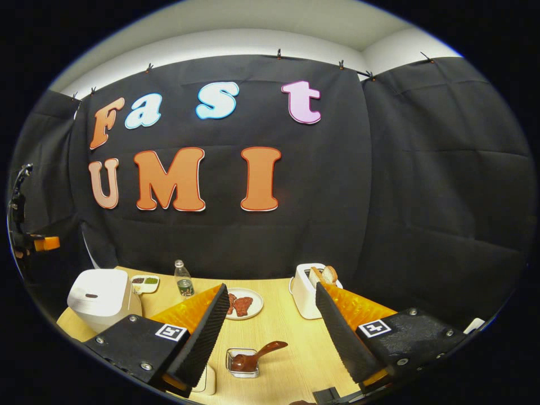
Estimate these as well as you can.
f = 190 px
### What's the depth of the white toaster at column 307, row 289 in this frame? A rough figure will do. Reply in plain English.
Looking through the camera, the white toaster at column 307, row 289 is about 0.48 meters away.

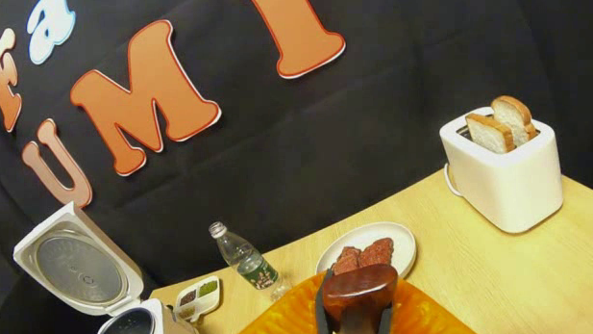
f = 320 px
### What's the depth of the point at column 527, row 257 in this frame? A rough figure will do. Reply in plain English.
Looking through the camera, the point at column 527, row 257 is about 0.33 meters away.

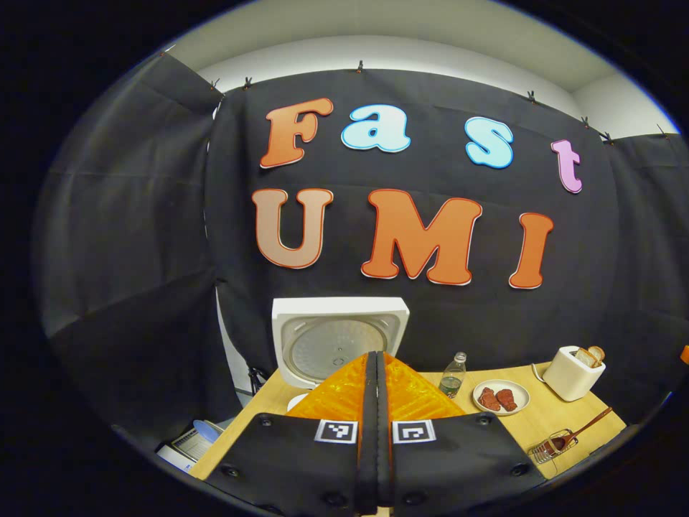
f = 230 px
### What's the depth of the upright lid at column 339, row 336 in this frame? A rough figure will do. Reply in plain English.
Looking through the camera, the upright lid at column 339, row 336 is about 0.38 meters away.

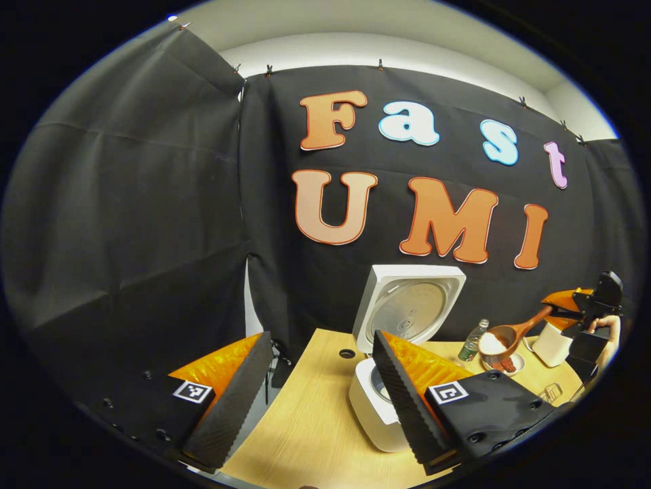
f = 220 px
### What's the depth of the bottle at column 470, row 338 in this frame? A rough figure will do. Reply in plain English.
Looking through the camera, the bottle at column 470, row 338 is about 0.50 meters away.

